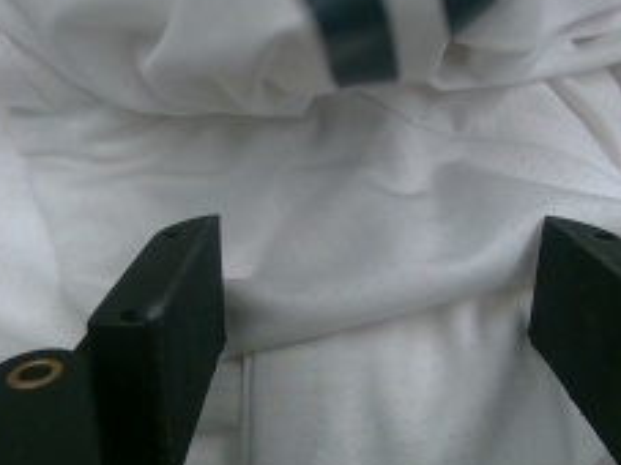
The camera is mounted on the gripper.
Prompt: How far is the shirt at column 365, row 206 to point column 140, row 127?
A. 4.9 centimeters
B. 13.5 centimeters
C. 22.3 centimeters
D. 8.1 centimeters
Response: A

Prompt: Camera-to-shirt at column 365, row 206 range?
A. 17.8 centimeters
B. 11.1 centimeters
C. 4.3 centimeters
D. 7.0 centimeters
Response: B

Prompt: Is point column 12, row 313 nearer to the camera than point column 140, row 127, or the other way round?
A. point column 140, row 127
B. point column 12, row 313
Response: B

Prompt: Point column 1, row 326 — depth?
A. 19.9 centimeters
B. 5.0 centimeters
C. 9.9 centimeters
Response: C

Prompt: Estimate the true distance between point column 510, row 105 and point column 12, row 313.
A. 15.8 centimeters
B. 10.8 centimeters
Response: B

